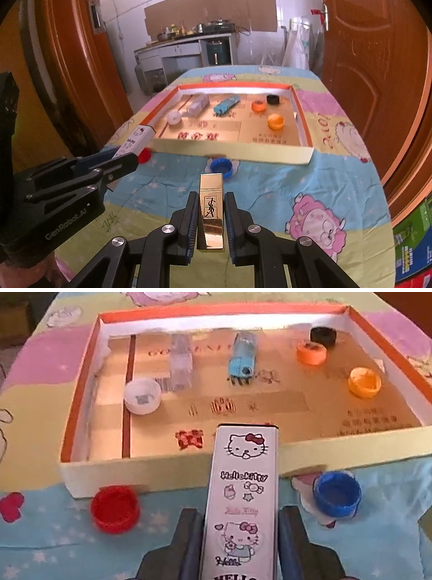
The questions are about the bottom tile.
Tell me the distance from the viewpoint to the red cap seen at (x=114, y=510). [inches] Number only.
=> 8.2
What's the z-distance of the white Hello Kitty box seen at (x=242, y=520) from the camera? [inches] Number only.
=> 4.6
Estimate depth: the blue tube seen at (x=244, y=359). [inches] Number only.
=> 12.8
Can I get the width of the white cap seen at (x=143, y=396)? [inches] Number only.
=> 1.2
What depth does the camera see the blue cap seen at (x=337, y=491) at? [inches] Number only.
=> 9.2
Which is farther out, the shallow orange-rimmed tray seen at (x=399, y=445) or the black cap seen at (x=324, y=336)?
=> black cap
